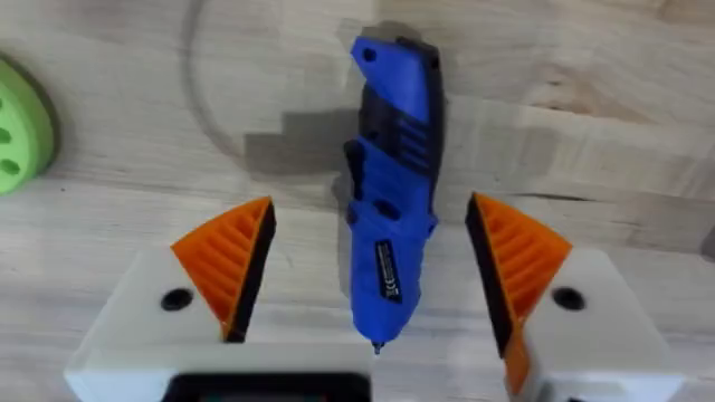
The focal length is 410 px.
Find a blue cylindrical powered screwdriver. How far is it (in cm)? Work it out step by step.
Position in the image: (393, 154)
Edges: (353, 192), (432, 198)
Size in the image = √((432 - 353)² + (198 - 192)²) = 79 px
Physical size ≈ 4.5 cm
Depth = focal length × physical size / size in the image = 410 × 4.5 / 79 = 23.4 cm
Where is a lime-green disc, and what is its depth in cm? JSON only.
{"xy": [26, 124], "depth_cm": 21.5}
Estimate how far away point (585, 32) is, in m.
0.226
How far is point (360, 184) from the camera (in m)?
0.229
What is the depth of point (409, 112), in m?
0.204
